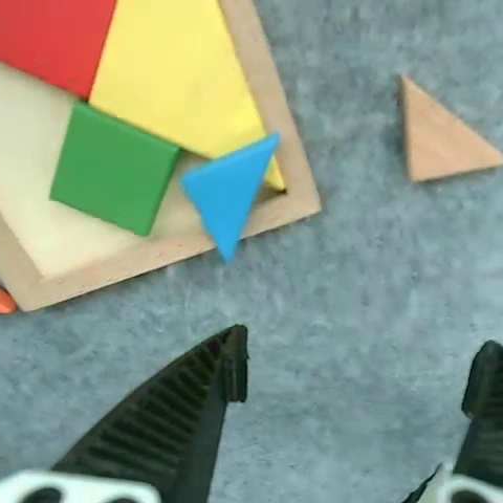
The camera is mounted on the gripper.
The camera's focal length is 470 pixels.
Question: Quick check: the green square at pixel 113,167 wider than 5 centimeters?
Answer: No.

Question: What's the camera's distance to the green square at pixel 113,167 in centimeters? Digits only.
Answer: 15.6

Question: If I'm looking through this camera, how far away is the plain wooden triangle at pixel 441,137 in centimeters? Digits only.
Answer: 15.3

